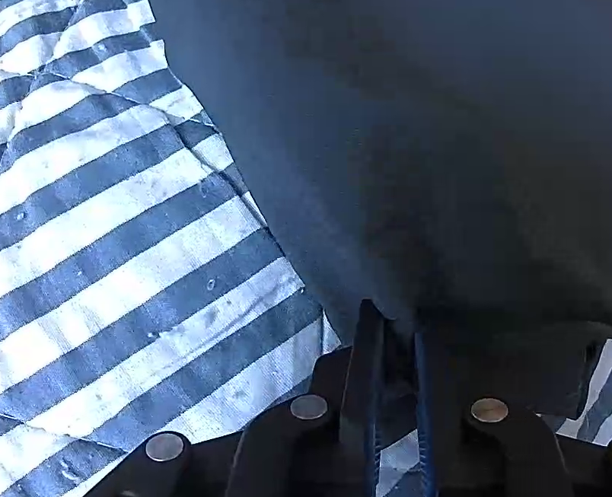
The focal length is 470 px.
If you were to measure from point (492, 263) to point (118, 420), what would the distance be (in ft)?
0.450

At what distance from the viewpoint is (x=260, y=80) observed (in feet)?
0.408

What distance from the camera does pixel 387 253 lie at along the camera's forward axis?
4.54 inches

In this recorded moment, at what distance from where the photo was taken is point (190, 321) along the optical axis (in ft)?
0.566

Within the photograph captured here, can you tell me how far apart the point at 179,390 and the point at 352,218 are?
96 millimetres

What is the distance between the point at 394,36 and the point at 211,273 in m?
0.110

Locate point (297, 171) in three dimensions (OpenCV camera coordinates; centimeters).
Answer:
(-0.3, -2.0, 12.4)

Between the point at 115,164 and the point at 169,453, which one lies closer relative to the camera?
the point at 169,453

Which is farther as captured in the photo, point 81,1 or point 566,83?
point 81,1

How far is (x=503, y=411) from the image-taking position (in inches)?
2.92

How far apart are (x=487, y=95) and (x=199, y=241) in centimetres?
11.8

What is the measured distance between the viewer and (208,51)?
0.136 meters

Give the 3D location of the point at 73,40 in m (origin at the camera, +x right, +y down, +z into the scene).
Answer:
(-0.114, -0.091, 0.185)

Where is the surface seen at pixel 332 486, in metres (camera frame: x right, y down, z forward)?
(0.003, 0.038, 0.069)

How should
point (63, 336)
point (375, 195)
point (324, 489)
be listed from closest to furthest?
1. point (324, 489)
2. point (375, 195)
3. point (63, 336)

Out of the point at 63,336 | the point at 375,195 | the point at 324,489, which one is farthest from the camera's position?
the point at 63,336

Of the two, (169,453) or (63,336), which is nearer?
(169,453)

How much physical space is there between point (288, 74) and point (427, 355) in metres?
0.079

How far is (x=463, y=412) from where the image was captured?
7.6cm

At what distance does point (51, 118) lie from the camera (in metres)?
0.175

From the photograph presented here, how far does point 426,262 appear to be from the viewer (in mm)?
114

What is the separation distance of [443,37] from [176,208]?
0.118 m

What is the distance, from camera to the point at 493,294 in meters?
0.114
